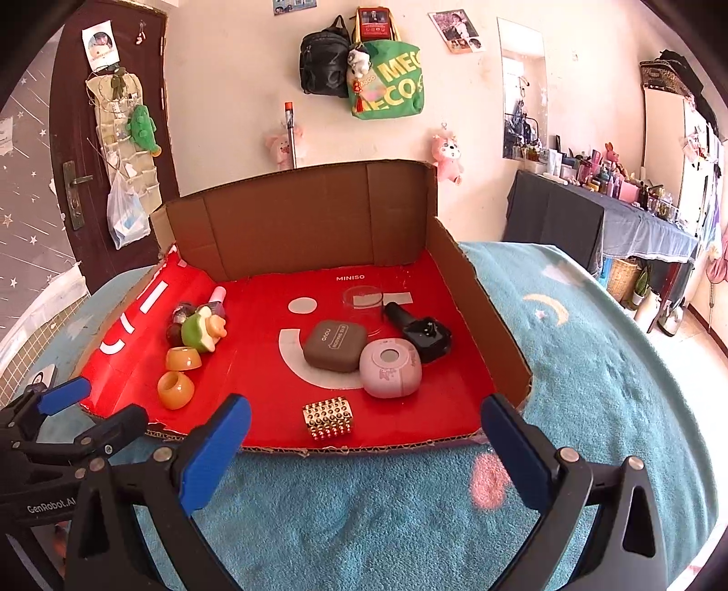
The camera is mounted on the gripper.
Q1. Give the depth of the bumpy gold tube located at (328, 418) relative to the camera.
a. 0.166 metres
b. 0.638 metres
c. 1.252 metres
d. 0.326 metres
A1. a. 0.166 metres

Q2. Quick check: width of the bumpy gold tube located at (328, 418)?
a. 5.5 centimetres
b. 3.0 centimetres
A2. b. 3.0 centimetres

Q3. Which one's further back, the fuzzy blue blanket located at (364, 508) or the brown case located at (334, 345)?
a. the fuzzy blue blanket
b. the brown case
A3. b. the brown case

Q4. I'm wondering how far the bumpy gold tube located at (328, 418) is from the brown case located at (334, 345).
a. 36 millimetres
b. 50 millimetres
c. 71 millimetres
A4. c. 71 millimetres

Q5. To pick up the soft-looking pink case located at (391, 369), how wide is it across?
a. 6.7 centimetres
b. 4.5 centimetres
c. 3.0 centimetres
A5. b. 4.5 centimetres

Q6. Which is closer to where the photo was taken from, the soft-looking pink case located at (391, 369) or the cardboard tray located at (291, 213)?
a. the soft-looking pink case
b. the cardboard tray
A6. a. the soft-looking pink case

